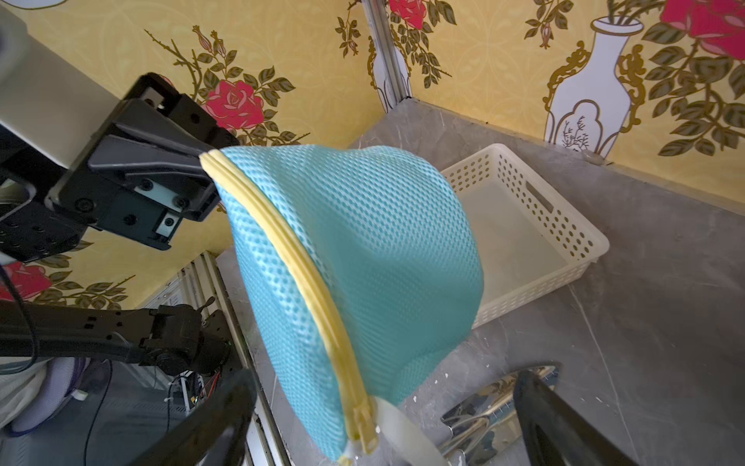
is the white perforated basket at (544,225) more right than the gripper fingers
Yes
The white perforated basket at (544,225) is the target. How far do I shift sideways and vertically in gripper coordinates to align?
Right: 10.7 in and down: 3.8 in.
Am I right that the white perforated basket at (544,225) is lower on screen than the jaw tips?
No.
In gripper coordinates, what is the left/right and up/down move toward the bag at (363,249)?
Left: 0.4 in and up: 1.0 in.
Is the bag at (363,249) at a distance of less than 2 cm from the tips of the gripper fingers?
No
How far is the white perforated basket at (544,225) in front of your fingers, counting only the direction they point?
13.4 in.
